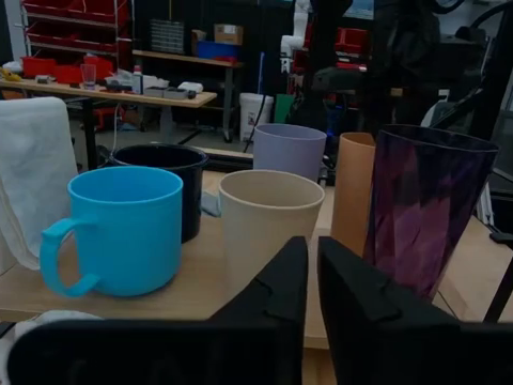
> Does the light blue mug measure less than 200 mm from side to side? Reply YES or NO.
YES
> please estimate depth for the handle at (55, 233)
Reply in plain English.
The distance between the lens and the handle at (55, 233) is 228 mm.
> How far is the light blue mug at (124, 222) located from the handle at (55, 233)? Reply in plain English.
The light blue mug at (124, 222) and the handle at (55, 233) sit about 44 mm from each other.
